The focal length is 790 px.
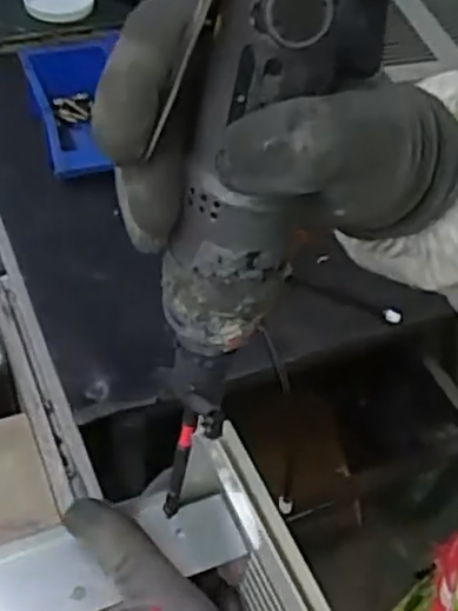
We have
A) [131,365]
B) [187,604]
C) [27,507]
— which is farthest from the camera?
[131,365]

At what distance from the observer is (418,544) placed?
56.44 inches

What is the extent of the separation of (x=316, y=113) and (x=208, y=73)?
37 mm

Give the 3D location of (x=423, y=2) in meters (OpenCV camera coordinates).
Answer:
(0.274, -0.428, 1.158)

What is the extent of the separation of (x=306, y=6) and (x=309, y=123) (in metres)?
0.03

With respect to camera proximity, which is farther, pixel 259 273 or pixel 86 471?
pixel 86 471

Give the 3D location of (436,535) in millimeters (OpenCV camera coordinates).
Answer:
(364, 406, 1410)

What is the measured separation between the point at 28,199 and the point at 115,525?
0.66 metres

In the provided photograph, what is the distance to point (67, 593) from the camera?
36.5cm

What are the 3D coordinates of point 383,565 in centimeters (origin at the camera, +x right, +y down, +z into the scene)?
(26.9, 45.6, 139.1)

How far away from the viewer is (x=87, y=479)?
27.94 inches

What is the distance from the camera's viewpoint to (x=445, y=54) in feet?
3.55

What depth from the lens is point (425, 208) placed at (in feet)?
0.98

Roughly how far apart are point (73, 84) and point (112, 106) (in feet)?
2.71

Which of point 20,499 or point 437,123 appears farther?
point 20,499

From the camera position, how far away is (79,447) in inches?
28.61

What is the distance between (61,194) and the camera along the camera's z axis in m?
0.98

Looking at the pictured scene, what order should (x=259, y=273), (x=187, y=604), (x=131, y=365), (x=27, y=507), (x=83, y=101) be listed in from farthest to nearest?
(x=83, y=101), (x=131, y=365), (x=27, y=507), (x=187, y=604), (x=259, y=273)

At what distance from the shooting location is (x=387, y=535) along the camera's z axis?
55.88 inches

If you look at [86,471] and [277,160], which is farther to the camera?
[86,471]

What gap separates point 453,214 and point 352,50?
9.9 cm

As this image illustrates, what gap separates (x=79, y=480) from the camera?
28.10 inches

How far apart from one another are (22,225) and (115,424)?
0.28 meters
